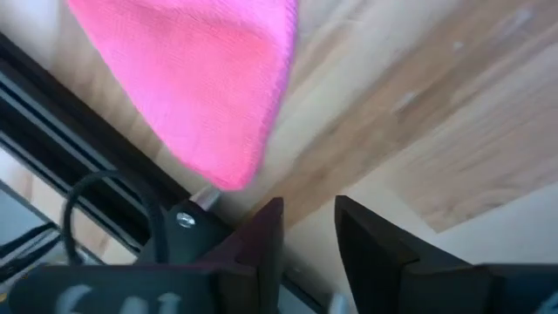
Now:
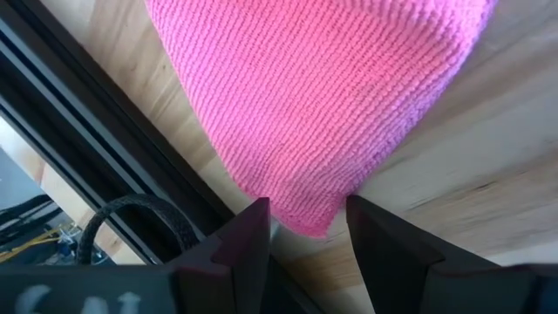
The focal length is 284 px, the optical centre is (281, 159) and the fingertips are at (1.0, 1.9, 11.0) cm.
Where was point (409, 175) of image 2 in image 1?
[290, 130]
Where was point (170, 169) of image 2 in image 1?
[130, 160]
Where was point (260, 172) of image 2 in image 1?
[195, 149]
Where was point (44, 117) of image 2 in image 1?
[25, 133]
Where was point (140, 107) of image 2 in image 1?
[100, 114]
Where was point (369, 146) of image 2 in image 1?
[257, 114]
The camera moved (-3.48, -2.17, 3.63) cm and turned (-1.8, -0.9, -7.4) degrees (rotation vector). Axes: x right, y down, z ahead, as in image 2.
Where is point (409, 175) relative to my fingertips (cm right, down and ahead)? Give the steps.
Match in image 1: (290, 130)
Lens distortion: small
Without the rotation = (290, 130) rotated by (1.8, 0.9, 7.4) degrees = (299, 123)
Shift in x = 299 - 409 = -110 px
Pixels from centre = 299 - 281 = 18 px
Depth = (focal length * move right - pixels from centre * move ahead) / shift = (284 * (-3.48) - 18 * 3.63) / (-110) = (-988.32 - 65.34) / (-110) = -1053.66 / (-110) = 9.6 cm
Right of the camera = (x - centre x) * depth / focal length = (409 - 281) * 9.6 / 284 = 4.3 cm
Down from the camera = (y - centre y) * depth / focal length = (175 - 159) * 9.6 / 284 = 0.5 cm
Offset = (right, down, depth) - fingertips = (4.3, 0.5, 9.6) - (1.0, 1.9, 11.0) = (3.3, -1.4, -1.4) cm
Between the fingers? maybe
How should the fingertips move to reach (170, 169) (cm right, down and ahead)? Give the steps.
Match in image 1: (130, 160)
Lens distortion: small
Without the rotation = (130, 160) rotated by (1.8, 0.9, 7.4) degrees = (137, 132)
Shift in y = 132 - 169 = -37 px
Pixels from centre = 132 - 159 = -27 px
Depth = (focal length * move down - pixels from centre * move ahead) / shift = (284 * (-2.17) - (-27) * 3.63) / (-37) = (-616.28 - (-98.01)) / (-37) = -518.27 / (-37) = 14.0 cm
Right of the camera = (x - centre x) * depth / focal length = (170 - 281) * 14.0 / 284 = -5.5 cm
Down from the camera = (y - centre y) * depth / focal length = (169 - 159) * 14.0 / 284 = 0.5 cm
Offset = (right, down, depth) - fingertips = (-5.5, 0.5, 14.0) - (1.0, 1.9, 11.0) = (-6.5, -1.4, 3.0) cm
Between the fingers? no
